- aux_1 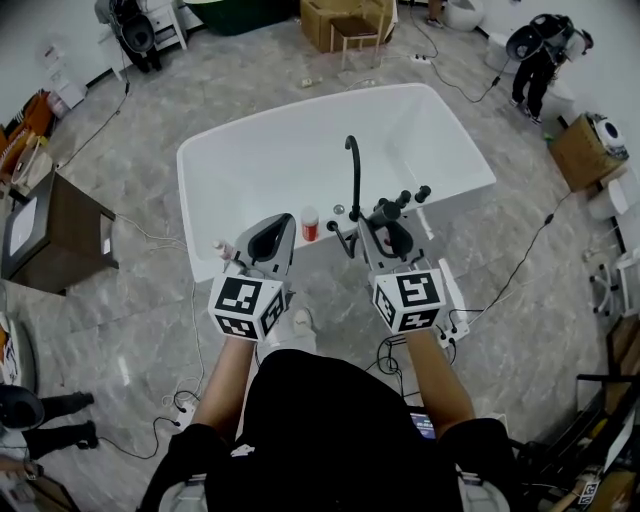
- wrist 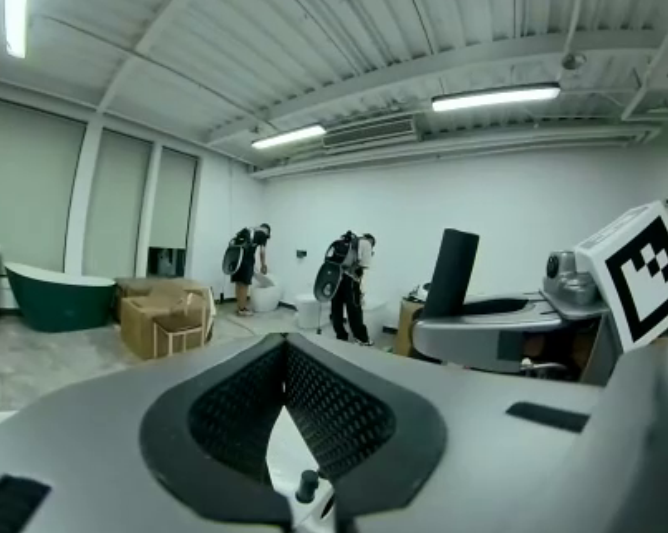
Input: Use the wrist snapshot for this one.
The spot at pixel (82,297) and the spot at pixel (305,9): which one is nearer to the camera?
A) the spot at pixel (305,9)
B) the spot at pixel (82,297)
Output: A
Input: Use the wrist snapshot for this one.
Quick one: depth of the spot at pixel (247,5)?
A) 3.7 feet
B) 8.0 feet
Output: A
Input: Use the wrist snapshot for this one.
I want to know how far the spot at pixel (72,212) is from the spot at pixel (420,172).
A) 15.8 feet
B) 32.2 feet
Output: A
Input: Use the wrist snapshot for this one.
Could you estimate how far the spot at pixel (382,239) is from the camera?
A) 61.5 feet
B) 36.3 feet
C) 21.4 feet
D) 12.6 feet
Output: D
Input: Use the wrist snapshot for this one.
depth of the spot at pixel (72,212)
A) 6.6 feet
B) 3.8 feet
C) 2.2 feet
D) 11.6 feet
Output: A
